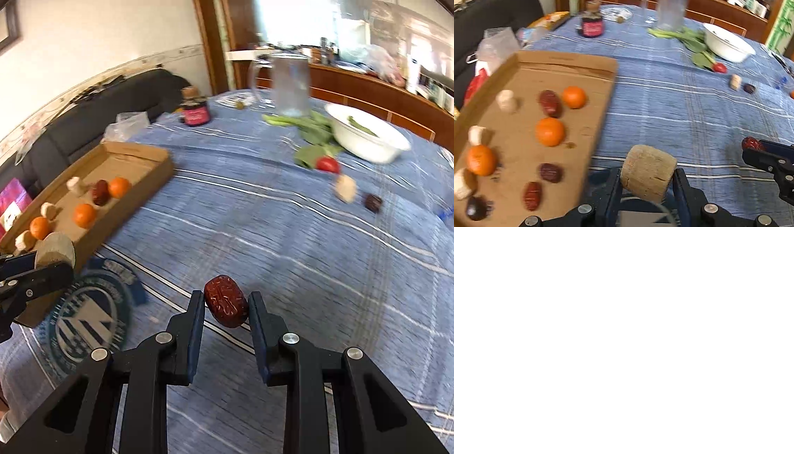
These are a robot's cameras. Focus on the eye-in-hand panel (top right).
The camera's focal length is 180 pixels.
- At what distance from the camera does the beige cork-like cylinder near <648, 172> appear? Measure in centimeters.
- 9.9 cm
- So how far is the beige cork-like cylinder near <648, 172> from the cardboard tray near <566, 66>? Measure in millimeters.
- 257 mm
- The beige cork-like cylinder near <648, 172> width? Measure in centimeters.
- 2.9 cm
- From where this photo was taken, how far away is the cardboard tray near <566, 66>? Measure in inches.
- 10.8 in
